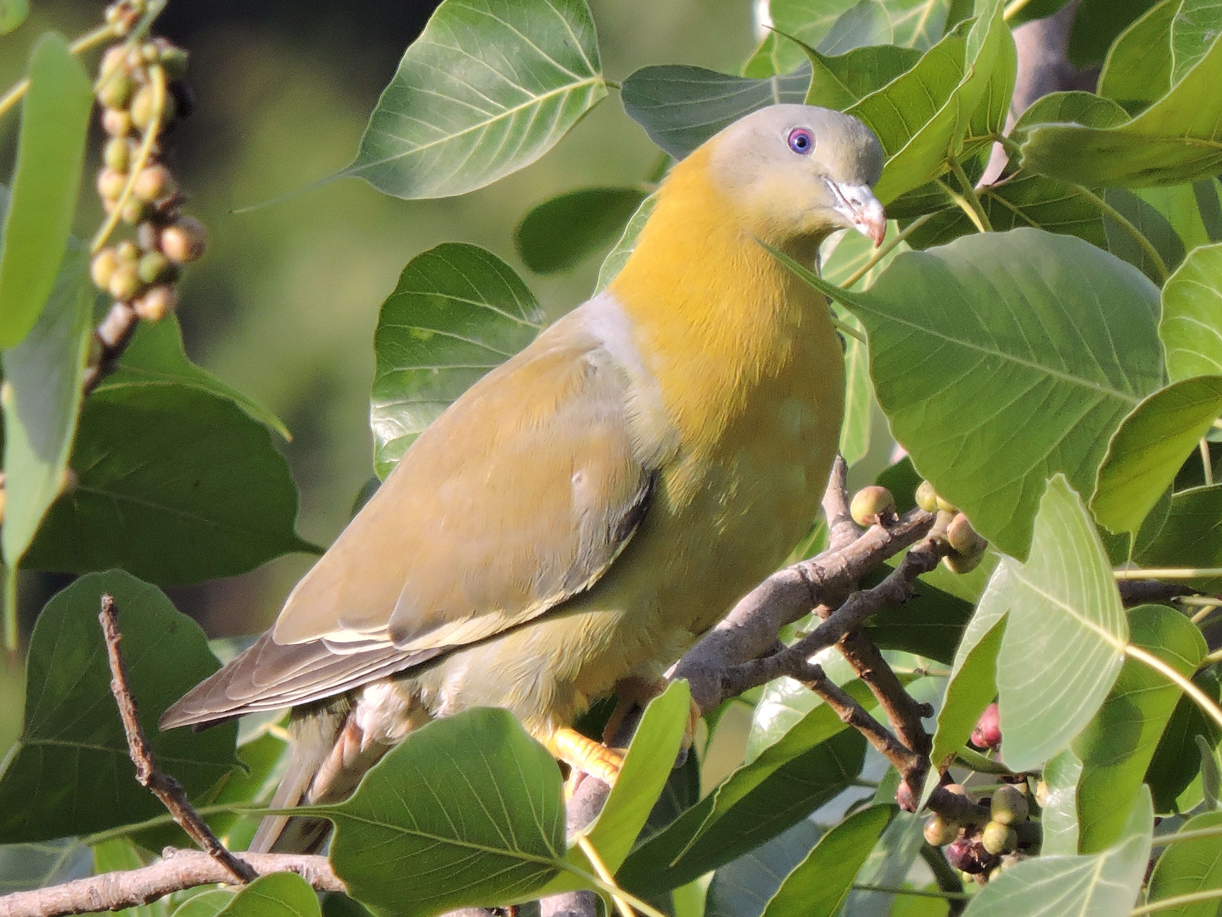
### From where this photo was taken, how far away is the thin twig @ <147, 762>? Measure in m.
0.591

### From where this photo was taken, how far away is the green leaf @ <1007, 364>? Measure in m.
0.557

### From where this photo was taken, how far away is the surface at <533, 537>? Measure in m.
0.759

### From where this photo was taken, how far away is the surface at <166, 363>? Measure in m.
0.748

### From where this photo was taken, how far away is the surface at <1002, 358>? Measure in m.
0.556

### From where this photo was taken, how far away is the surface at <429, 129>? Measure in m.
0.789

